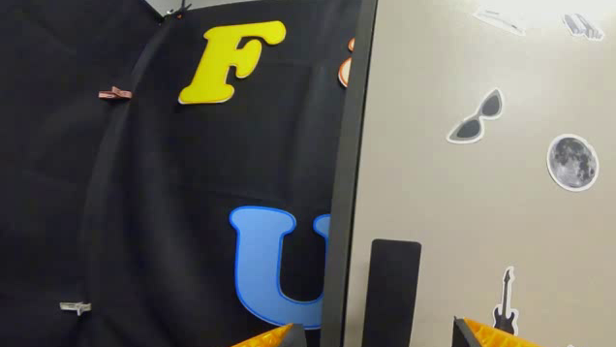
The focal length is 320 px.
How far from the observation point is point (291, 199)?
654mm

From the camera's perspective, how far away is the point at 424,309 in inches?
6.25

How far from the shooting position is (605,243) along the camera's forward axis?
127 millimetres

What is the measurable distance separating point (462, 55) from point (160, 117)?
81.0 cm

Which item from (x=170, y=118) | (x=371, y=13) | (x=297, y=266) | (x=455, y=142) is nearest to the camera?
(x=455, y=142)

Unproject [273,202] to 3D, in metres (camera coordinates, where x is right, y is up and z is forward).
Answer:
(-0.075, -0.069, 0.661)

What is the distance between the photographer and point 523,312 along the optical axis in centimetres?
13.7

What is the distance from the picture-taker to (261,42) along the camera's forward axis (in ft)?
2.526

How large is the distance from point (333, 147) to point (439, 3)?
463 millimetres

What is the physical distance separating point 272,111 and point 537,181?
0.621m

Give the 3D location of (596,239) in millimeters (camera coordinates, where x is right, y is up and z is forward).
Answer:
(182, -49, 130)

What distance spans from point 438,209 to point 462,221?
0.017 m

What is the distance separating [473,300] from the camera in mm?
151

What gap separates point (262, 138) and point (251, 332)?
19.90 inches

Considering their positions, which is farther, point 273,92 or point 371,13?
point 273,92

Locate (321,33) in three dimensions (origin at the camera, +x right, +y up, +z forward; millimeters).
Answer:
(18, 414, 735)

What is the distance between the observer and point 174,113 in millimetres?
786

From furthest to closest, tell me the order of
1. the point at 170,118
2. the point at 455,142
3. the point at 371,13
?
the point at 170,118 > the point at 371,13 > the point at 455,142

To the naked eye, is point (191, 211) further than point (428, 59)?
Yes

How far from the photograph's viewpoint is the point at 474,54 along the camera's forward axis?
19.0 cm

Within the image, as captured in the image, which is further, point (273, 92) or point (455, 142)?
point (273, 92)

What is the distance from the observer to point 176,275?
68.9cm

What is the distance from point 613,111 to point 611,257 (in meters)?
0.126
